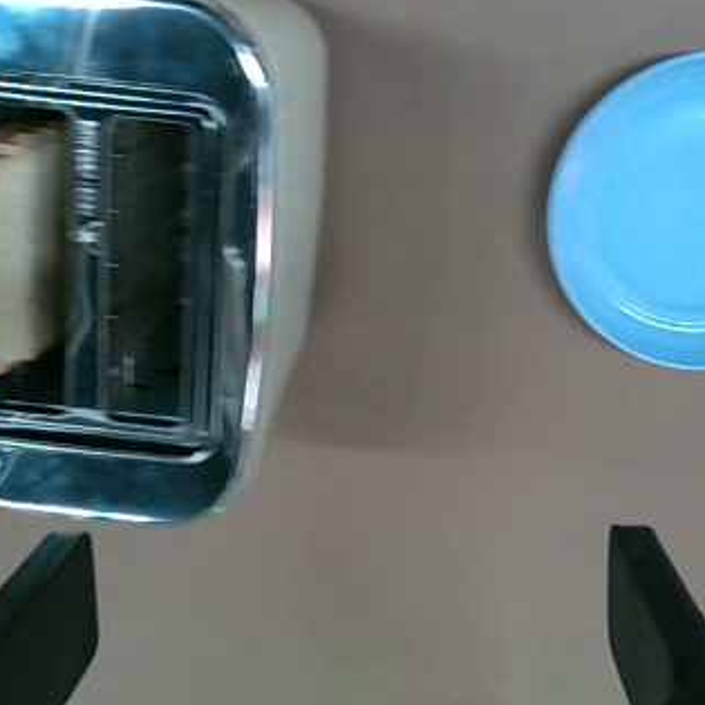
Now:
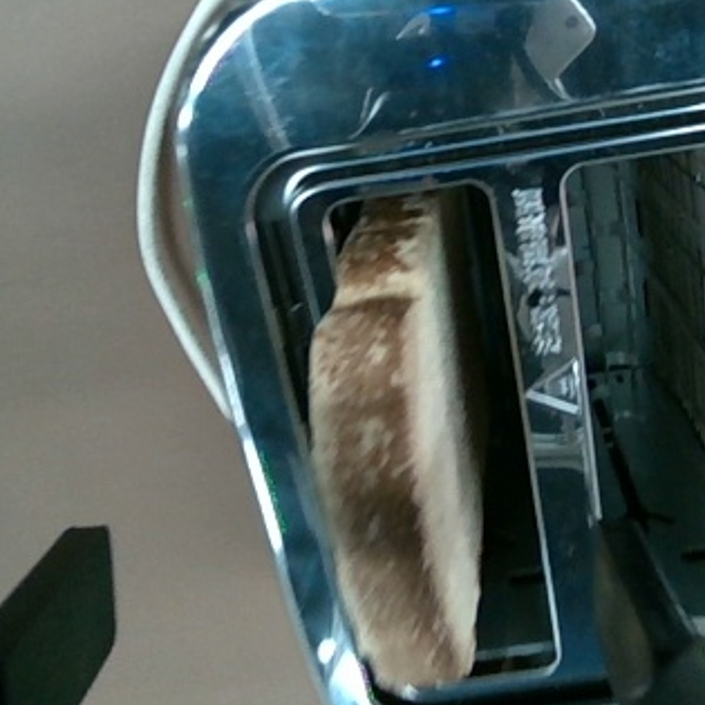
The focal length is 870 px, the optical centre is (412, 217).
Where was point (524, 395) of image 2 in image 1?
[72, 237]
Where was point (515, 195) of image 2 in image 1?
[81, 123]
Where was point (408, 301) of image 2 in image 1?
[1, 156]
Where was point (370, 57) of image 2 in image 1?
[18, 30]
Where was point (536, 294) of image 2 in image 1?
[81, 179]
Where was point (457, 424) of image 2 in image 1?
[20, 235]
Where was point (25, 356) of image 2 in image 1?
out of view
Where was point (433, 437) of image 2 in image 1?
out of view
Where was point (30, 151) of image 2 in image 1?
out of view
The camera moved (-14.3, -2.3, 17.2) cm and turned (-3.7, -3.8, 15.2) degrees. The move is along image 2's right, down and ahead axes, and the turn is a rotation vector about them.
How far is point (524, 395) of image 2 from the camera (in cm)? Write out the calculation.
In image 1: (72, 237)
Lens distortion: small
Without the rotation = (72, 237) rotated by (3.7, 3.8, -15.2) degrees = (146, 260)
Parallax in x = 146 - 524 = -378 px
Pixels from centre = 146 - 412 = -266 px
Depth = (focal length * move right - pixels from centre * move ahead) / parallax = (870 * (-14.3) - (-266) * 17.2) / (-378) = (-12441 - (-4575.2)) / (-378) = -7865.8 / (-378) = 20.8 cm
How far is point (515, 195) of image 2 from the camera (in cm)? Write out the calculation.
In image 1: (81, 123)
Lens distortion: small
Without the rotation = (81, 123) rotated by (3.7, 3.8, -15.2) degrees = (123, 151)
Parallax in x = 123 - 515 = -392 px
Pixels from centre = 123 - 412 = -289 px
Depth = (focal length * move right - pixels from centre * move ahead) / parallax = (870 * (-14.3) - (-289) * 17.2) / (-392) = (-12441 - (-4970.8)) / (-392) = -7470.2 / (-392) = 19.1 cm
